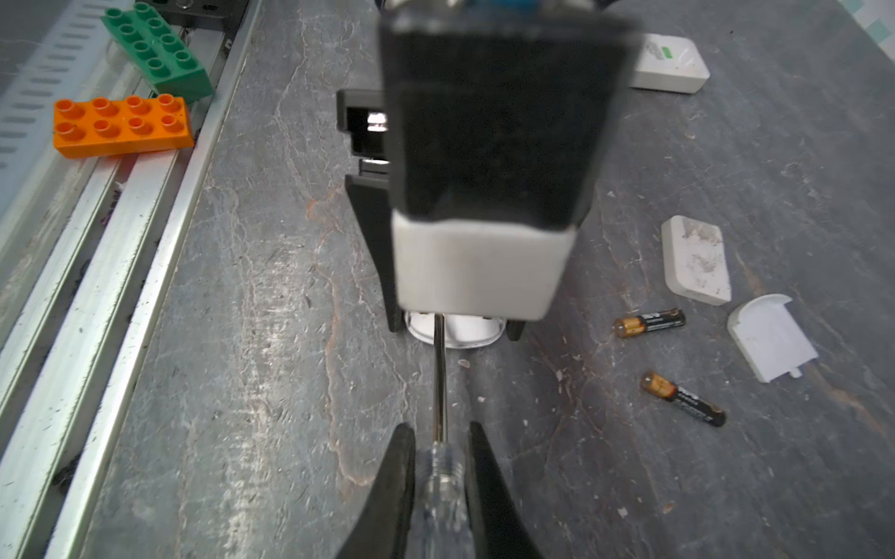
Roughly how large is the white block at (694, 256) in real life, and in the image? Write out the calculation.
True span ≈ 5.6 cm
Opposite edges: (691, 219), (699, 300)
Span in pixels = √((699 − 691)² + (300 − 219)²) = 81 px
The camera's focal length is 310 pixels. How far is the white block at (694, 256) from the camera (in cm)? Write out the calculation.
Distance from the camera = focal length × true span ÷ span in pixels = 310 × 5.6 ÷ 81 = 21.4 cm
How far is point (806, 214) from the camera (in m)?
0.254
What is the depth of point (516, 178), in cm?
4.4
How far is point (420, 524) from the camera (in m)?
0.066
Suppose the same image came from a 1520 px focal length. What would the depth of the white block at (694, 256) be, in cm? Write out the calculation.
Distance from the camera = focal length × true span ÷ span in pixels = 1520 × 5.6 ÷ 81 = 105.1 cm
